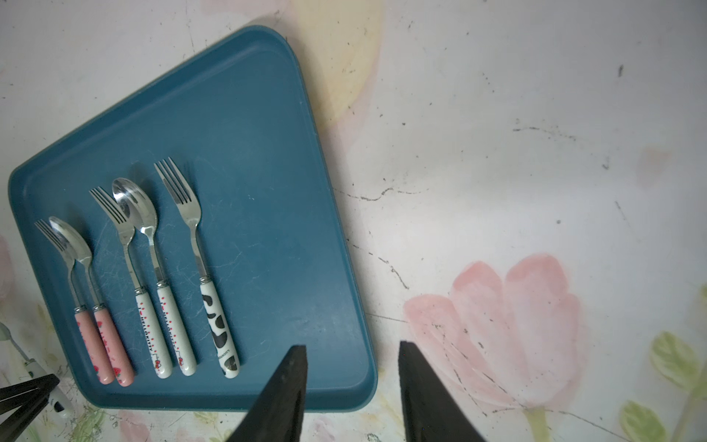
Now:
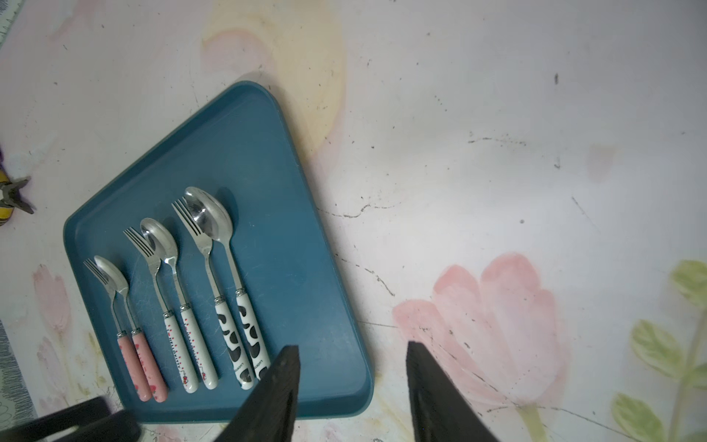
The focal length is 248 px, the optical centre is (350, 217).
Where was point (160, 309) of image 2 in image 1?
[131, 284]
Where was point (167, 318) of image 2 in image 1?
[139, 295]
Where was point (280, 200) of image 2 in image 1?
[288, 173]
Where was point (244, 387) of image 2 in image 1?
[228, 375]
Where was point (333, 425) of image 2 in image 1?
[324, 418]
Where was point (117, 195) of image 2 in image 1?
[82, 148]
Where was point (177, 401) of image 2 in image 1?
[145, 386]
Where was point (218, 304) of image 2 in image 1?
[203, 284]
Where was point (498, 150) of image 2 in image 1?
[544, 143]
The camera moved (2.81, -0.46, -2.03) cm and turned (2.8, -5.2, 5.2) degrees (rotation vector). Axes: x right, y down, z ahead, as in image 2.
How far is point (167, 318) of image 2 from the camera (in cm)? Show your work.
Match in image 1: (139, 295)
Lens distortion: small
Without the rotation = (139, 295) rotated by (-2.8, 5.2, -5.2) degrees = (180, 320)
Disparity in x = 180 − 167 = 13 px
Pixels from centre = 180 − 350 = -170 px
Depth = (focal length × move right − pixels from centre × move ahead) ÷ disparity = (248 × 2.81 − (-170) × (-2.03)) ÷ 13 = (696.88 − 345.1) ÷ 13 = 351.78 ÷ 13 = 27.1 cm
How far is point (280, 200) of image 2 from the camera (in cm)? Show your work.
Match in image 1: (288, 173)
Lens distortion: small
Without the rotation = (288, 173) rotated by (-2.8, 5.2, -5.2) degrees = (309, 191)
Disparity in x = 309 − 280 = 29 px
Pixels from centre = 309 − 350 = -41 px
Depth = (focal length × move right − pixels from centre × move ahead) ÷ disparity = (248 × 2.81 − (-41) × (-2.03)) ÷ 29 = (696.88 − 83.23) ÷ 29 = 613.65 ÷ 29 = 21.2 cm
